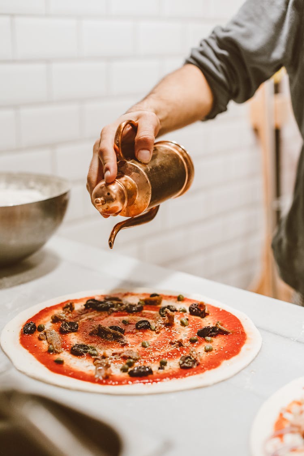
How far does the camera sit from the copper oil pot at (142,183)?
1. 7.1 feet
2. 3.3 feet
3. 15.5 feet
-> 2. 3.3 feet
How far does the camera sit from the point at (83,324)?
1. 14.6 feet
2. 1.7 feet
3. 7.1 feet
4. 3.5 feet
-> 4. 3.5 feet
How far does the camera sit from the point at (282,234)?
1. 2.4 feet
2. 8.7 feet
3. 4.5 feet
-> 3. 4.5 feet
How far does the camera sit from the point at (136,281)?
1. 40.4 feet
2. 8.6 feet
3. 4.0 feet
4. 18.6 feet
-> 3. 4.0 feet
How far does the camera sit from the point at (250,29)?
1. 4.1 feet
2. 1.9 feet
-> 1. 4.1 feet
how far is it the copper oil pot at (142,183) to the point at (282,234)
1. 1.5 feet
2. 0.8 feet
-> 1. 1.5 feet
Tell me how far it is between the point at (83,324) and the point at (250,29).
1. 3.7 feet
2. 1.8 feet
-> 2. 1.8 feet
